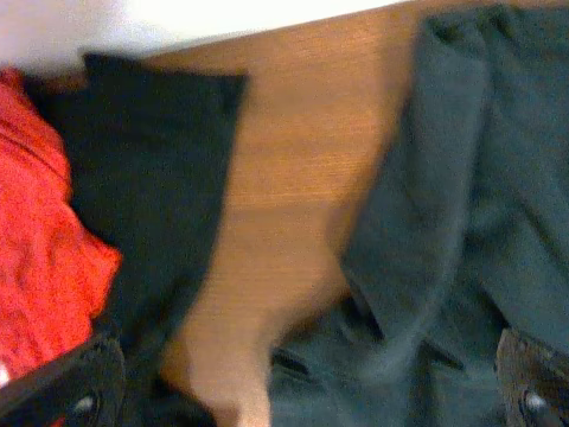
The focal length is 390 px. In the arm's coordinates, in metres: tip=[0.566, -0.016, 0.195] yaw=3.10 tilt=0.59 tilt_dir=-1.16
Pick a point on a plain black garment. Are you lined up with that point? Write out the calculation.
Plain black garment: pixel (520, 231)
Going straight down, the gripper lands at: (385, 278)
Offset right in the picture ~ 0.094 m
Offset up in the picture ~ 0.035 m
Picture right, in the arm's axes = (cos(yaw), sin(yaw)) = (cos(3.10), sin(3.10)) = (-0.999, 0.042)
Picture up, in the arm's axes = (-sin(yaw), cos(yaw)) = (-0.042, -0.999)
Move = offset right * picture right + offset up * picture up = 0.094 * (-0.999, 0.042) + 0.035 * (-0.042, -0.999) = (-0.095, -0.031) m
Goal = tip + move = (0.566, -0.016) + (-0.095, -0.031) = (0.471, -0.047) m
Distance to move = sqrt((-0.095)**2 + (-0.031)**2) = 0.100 m
Lined up (within 0.02 m)? 0.100 >= 0.02, so no
